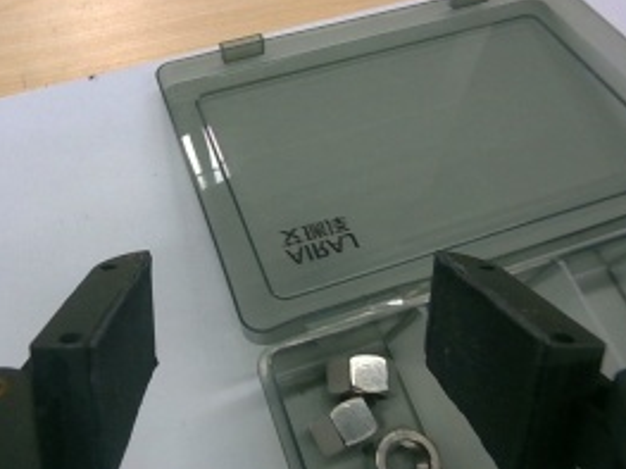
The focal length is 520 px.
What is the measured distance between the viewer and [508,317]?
0.079 m

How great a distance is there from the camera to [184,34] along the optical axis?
28.4cm

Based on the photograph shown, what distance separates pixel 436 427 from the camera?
0.585 ft

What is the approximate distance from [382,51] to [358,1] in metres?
0.066

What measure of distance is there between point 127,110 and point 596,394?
0.217m

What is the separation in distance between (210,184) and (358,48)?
0.348ft

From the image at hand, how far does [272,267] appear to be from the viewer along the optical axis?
0.202 metres

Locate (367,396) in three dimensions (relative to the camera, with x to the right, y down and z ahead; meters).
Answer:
(0.019, 0.057, 0.183)

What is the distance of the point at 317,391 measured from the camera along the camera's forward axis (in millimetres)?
183

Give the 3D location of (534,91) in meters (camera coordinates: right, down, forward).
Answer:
(0.105, -0.068, 0.263)

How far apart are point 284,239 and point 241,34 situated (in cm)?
14.1

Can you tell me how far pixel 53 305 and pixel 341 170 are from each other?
131 millimetres

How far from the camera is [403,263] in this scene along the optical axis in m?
0.210

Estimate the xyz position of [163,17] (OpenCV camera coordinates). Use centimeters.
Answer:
(-8.6, -12.3, 28.9)

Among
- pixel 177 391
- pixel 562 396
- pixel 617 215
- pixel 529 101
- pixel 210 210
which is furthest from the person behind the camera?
pixel 529 101

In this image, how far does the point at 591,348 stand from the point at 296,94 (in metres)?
0.196

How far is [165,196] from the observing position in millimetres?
214

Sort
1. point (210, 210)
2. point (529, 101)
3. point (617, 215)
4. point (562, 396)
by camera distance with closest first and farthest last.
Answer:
point (562, 396) → point (210, 210) → point (617, 215) → point (529, 101)

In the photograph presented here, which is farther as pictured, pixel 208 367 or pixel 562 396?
pixel 208 367

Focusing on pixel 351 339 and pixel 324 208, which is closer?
pixel 351 339

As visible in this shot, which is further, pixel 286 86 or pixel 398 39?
pixel 398 39

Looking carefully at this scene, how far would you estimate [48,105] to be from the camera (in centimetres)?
22.9

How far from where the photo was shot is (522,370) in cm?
7.5
